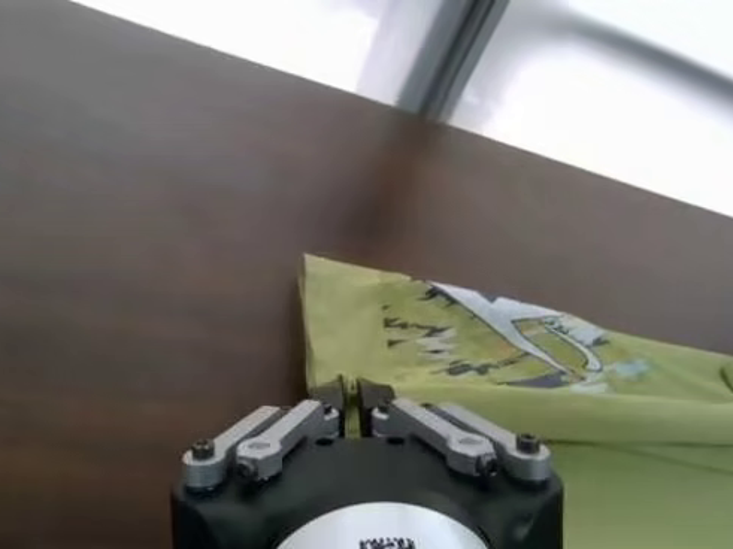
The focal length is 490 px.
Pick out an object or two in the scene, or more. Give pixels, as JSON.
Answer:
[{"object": "T-shirt", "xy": [569, 388]}]

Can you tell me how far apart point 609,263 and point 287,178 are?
1.120 feet

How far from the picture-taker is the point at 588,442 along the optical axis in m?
0.301

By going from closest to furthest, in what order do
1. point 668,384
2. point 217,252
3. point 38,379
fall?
point 38,379 → point 217,252 → point 668,384

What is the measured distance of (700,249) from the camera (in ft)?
2.093

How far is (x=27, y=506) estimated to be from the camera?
0.616ft

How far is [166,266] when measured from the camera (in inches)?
11.86

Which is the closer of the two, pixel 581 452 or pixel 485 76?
pixel 581 452

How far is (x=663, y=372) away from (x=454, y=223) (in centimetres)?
20.4

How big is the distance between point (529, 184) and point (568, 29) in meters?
0.320

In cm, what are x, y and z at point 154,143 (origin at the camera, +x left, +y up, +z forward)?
(17.0, 10.4, 38.1)

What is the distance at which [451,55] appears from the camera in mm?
742

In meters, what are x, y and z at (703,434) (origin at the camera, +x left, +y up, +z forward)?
(-0.207, -0.099, 0.314)

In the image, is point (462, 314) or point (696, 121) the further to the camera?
point (696, 121)

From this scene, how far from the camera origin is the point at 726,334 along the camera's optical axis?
505 mm

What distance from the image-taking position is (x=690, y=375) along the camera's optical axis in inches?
15.48

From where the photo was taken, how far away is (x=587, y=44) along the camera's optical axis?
0.763 metres

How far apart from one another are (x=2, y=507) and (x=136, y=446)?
2.15 inches
